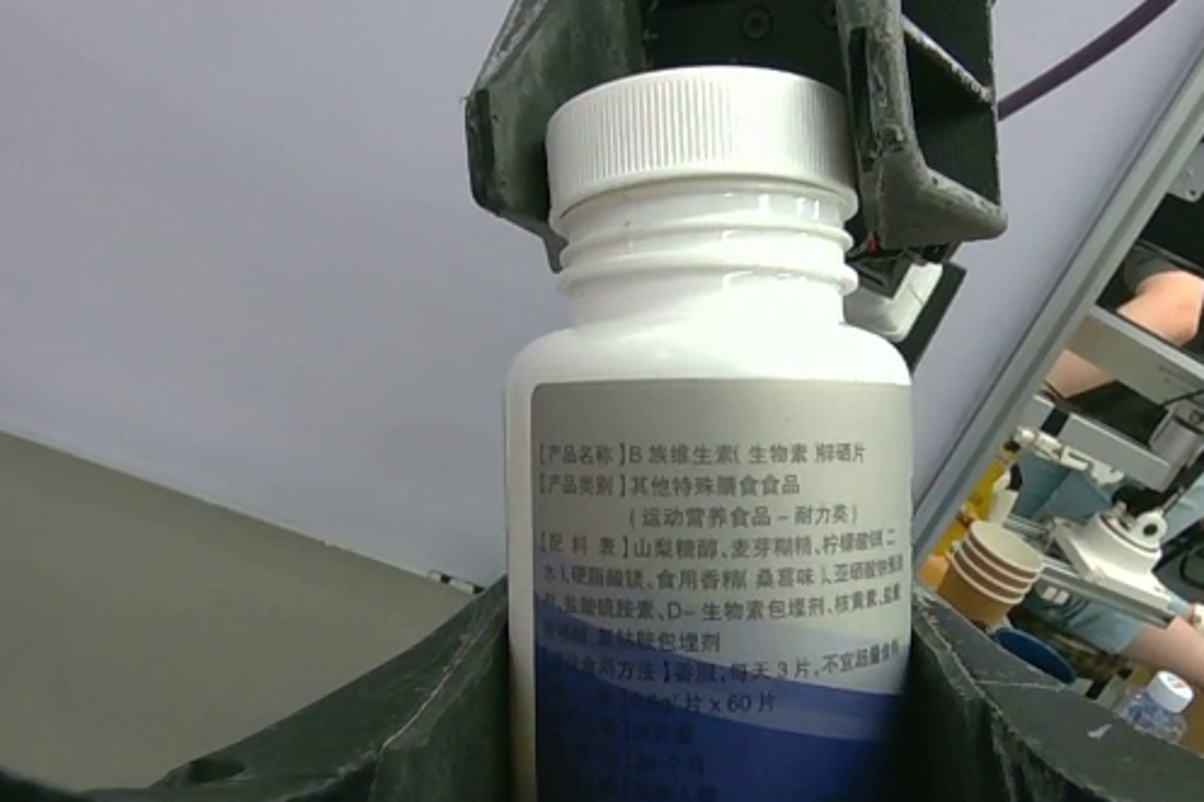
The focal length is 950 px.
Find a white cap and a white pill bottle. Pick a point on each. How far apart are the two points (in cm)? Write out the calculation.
White cap: at (701, 119), depth ≈ 10.0 cm
White pill bottle: at (711, 459), depth ≈ 9.8 cm
Difference in the image plane ≈ 3.6 cm
Depth difference = 10.0 - 9.8 = 0.2 cm
Distance = √(difference in the image plane² + depth difference²) = √(3.6² + 0.2²) = 3.6 cm
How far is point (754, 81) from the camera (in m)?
0.101
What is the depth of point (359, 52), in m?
0.661
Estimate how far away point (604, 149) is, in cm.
10.4
